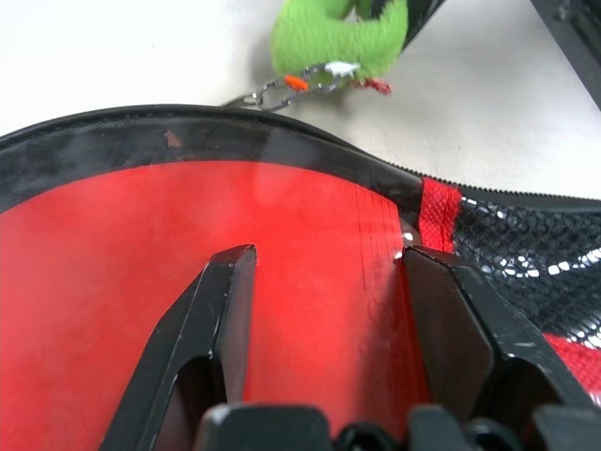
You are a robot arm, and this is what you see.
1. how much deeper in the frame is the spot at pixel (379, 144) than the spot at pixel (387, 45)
2.2 cm
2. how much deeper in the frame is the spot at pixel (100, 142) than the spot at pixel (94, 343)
3.4 cm
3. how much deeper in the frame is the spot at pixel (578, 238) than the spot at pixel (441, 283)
2.4 cm
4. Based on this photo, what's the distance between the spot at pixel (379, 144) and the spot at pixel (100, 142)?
10.6 cm
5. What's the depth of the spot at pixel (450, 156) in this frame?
15.4 cm
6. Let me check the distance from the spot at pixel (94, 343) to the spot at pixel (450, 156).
14.3 cm
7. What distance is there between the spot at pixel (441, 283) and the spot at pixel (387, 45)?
9.4 cm
